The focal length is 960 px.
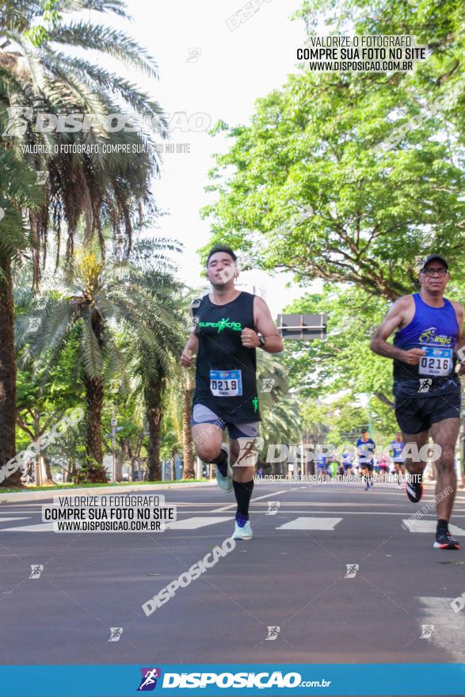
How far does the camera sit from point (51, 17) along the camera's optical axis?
18.0 m

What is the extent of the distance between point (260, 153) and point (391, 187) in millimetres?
4506

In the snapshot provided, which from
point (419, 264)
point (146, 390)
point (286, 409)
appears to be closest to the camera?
point (419, 264)

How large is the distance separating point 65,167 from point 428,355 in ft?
51.2

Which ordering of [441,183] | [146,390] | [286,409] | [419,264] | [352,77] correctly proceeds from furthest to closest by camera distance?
[286,409] > [146,390] > [441,183] > [352,77] > [419,264]

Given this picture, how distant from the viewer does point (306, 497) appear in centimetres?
1891

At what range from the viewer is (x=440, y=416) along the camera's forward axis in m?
7.04

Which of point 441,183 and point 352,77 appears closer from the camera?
point 352,77

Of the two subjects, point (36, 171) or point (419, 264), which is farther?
point (36, 171)

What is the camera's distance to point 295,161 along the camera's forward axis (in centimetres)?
2577

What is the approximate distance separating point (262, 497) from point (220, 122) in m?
14.6

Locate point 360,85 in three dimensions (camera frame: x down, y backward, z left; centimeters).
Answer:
(-436, -1584, -212)

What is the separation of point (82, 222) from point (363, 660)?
2090cm

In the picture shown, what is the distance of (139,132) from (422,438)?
1607cm

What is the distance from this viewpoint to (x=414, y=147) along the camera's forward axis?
2458cm

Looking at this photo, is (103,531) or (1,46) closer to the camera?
(103,531)

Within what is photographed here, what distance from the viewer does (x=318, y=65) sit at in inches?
666

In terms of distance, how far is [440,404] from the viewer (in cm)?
705

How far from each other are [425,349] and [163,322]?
22.7 meters

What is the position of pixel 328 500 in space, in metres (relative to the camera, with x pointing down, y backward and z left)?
(2.75, -17.34, -1.74)

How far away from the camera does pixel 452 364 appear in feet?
23.4

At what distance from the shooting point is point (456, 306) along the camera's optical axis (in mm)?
7391

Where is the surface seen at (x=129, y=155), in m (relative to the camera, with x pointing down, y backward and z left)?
(-4.33, -21.52, 2.31)
